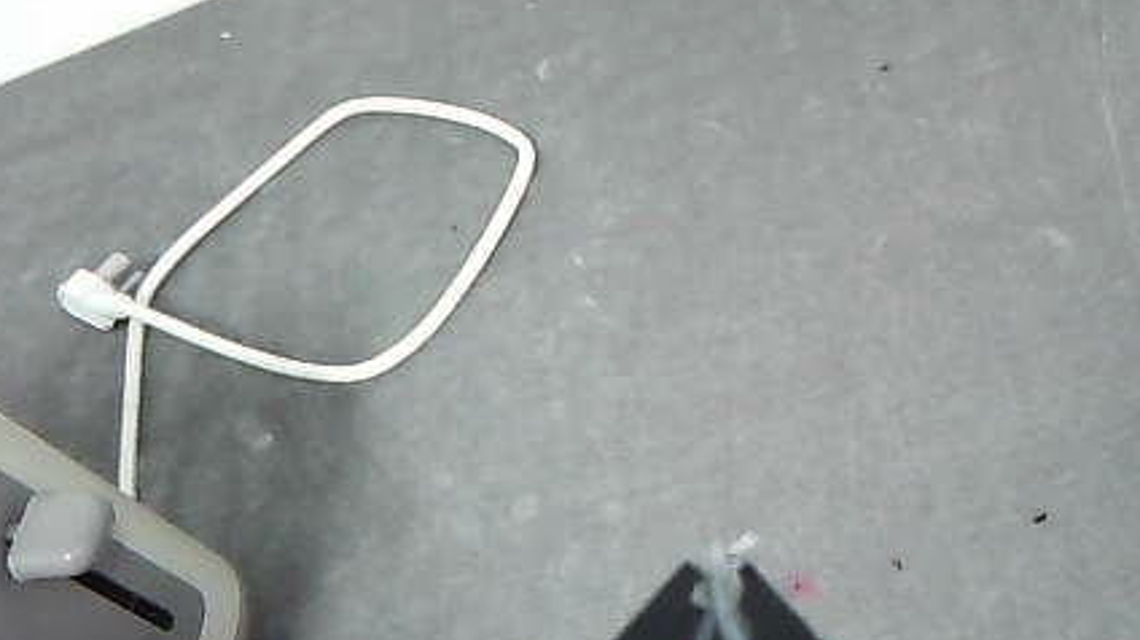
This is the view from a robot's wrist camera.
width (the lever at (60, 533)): 0.030 meters.
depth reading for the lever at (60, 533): 0.369 meters.
